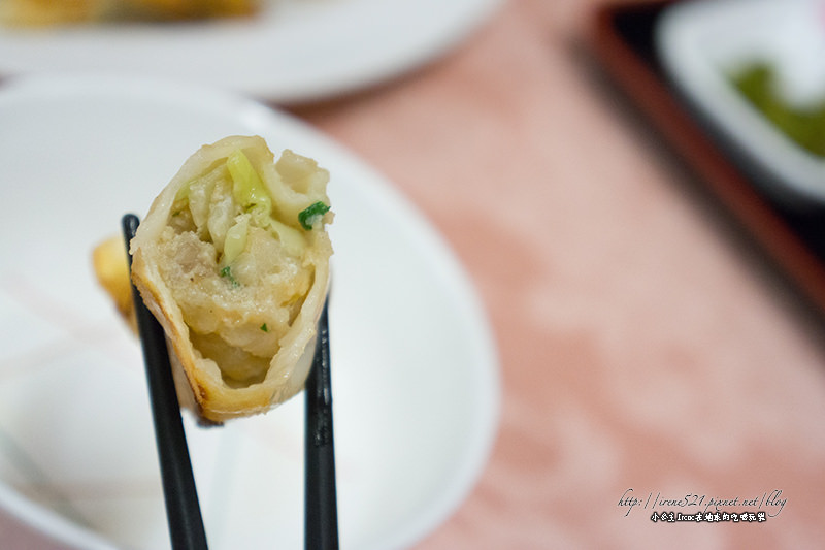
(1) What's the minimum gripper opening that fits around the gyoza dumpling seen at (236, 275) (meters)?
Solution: 0.028 m
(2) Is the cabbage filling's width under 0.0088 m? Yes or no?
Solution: no
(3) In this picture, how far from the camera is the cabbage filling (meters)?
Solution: 0.156 m
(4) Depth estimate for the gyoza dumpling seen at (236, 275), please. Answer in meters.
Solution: 0.156 m
